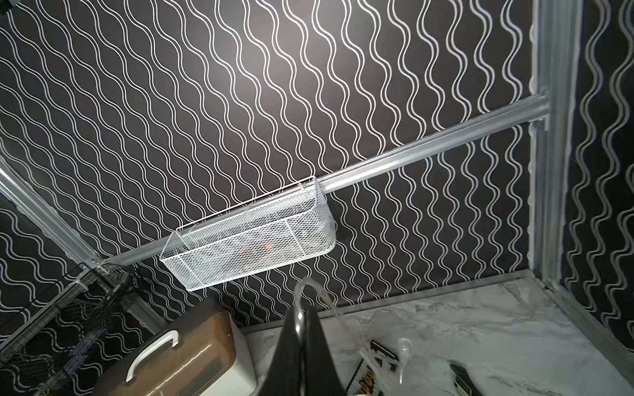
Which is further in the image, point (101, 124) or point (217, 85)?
point (101, 124)

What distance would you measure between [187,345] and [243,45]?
0.639 metres

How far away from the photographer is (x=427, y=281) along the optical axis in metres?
0.632

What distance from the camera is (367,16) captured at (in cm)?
38.9

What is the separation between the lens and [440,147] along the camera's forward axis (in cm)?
43.5

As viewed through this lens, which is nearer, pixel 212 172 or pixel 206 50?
pixel 206 50

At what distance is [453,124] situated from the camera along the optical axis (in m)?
0.450

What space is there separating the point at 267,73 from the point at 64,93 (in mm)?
484

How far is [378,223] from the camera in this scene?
0.576 meters

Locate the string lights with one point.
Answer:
(404, 344)

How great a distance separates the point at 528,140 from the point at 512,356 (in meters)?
0.408

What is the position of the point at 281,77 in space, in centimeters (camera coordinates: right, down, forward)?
(-5.3, -22.3, 45.3)

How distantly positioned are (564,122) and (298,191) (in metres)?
0.508

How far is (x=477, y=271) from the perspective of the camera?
23.52 inches

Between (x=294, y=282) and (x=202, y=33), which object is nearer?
(x=202, y=33)

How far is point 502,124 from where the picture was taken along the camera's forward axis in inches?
16.16

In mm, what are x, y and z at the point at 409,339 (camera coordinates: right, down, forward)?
(252, 333, 544)

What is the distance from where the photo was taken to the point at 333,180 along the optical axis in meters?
0.488
